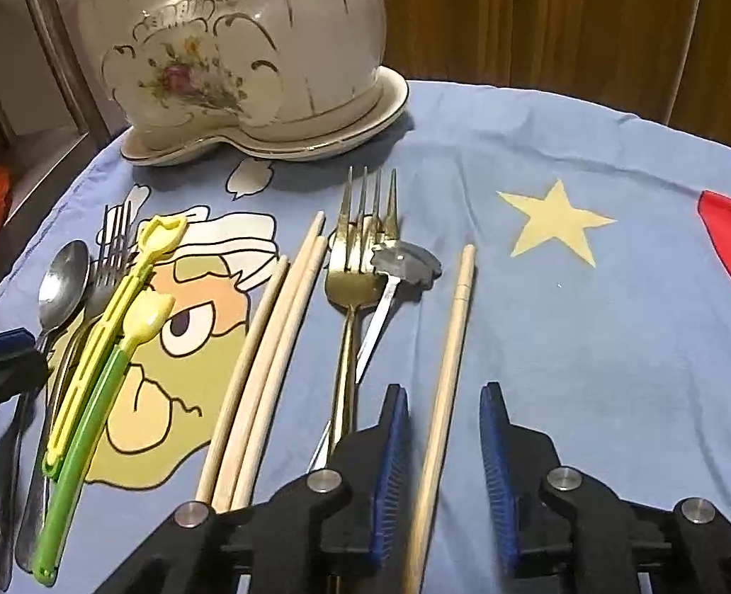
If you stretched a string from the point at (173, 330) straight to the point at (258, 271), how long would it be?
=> 4.5 centimetres.
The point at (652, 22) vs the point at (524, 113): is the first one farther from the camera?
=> Yes.
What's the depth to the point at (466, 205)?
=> 17.9 centimetres.
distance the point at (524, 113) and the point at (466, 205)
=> 7.8 centimetres.
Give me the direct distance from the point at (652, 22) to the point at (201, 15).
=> 96.3 centimetres.
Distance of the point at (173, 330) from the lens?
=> 16.9 centimetres.
